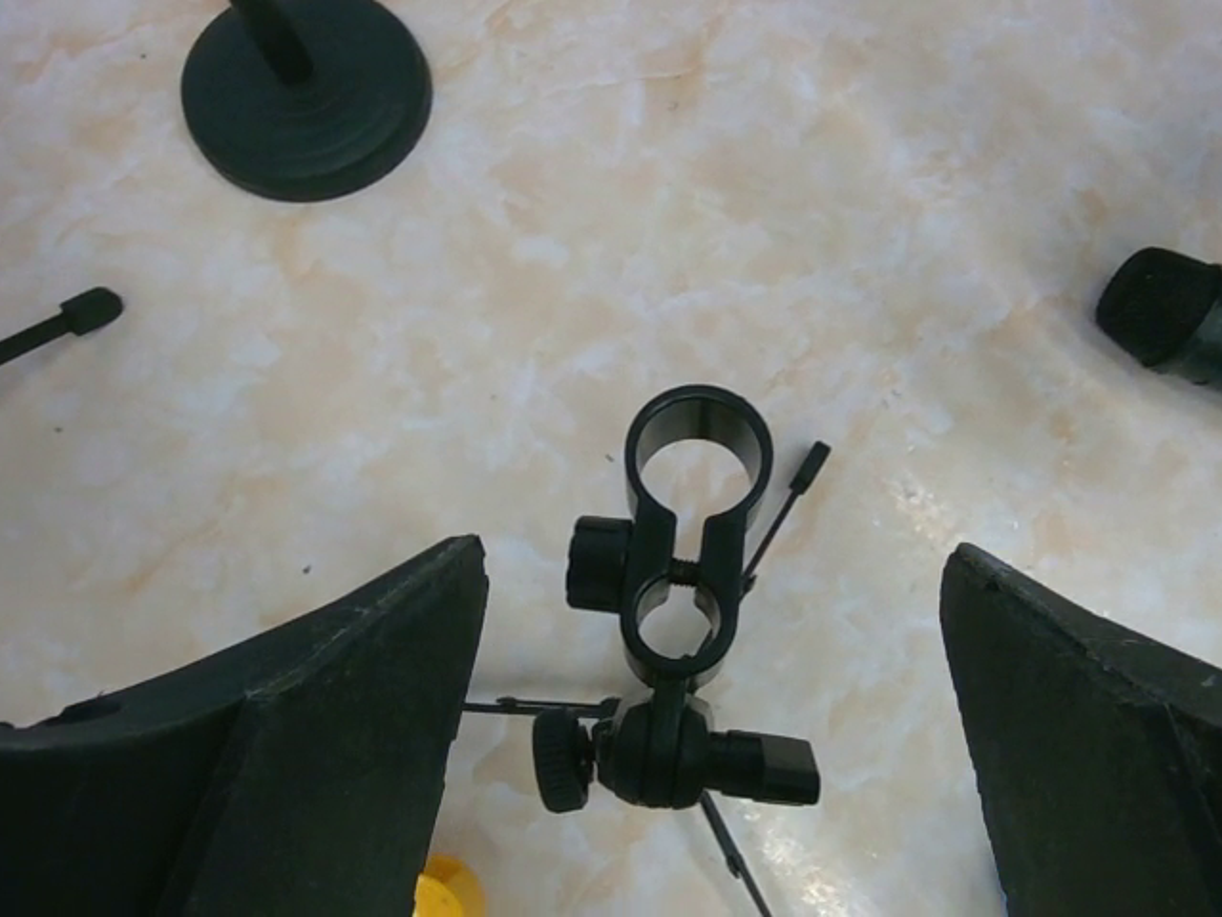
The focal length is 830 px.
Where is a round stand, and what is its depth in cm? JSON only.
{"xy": [306, 85], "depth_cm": 36.6}
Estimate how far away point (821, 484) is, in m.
0.347
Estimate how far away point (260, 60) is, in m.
0.367
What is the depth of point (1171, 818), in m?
0.074
